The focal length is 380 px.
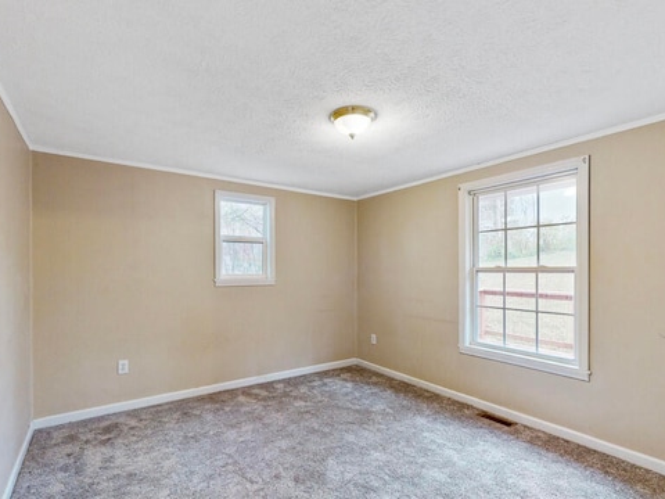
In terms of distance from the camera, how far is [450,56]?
1831 mm

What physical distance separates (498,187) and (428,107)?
5.11 ft

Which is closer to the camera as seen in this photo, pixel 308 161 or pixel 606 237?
pixel 606 237

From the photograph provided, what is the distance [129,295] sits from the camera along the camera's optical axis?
3.44 metres

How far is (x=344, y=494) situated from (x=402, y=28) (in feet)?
8.15

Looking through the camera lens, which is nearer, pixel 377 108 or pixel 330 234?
pixel 377 108

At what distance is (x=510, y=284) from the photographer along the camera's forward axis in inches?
140

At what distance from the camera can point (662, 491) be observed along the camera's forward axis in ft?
7.74

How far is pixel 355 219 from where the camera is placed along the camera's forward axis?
5249mm

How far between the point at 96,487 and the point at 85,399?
1.21m

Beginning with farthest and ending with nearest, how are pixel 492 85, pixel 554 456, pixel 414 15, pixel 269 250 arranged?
pixel 269 250
pixel 554 456
pixel 492 85
pixel 414 15

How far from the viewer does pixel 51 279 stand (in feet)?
10.0

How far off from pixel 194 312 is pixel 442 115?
2.95m

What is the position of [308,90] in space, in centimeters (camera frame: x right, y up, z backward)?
(-14, 90, -214)

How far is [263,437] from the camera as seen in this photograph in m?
2.93

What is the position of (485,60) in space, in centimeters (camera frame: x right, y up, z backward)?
(74, 92, -188)

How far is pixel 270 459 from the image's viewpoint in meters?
2.61

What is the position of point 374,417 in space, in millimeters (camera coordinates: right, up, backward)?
(364, -1489, -3359)

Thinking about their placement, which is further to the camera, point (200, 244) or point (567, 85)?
point (200, 244)

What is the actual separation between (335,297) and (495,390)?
7.15ft

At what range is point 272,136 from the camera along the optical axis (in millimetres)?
2862

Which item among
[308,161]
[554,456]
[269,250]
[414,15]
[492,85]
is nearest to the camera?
[414,15]

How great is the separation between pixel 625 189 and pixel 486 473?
2.18 meters
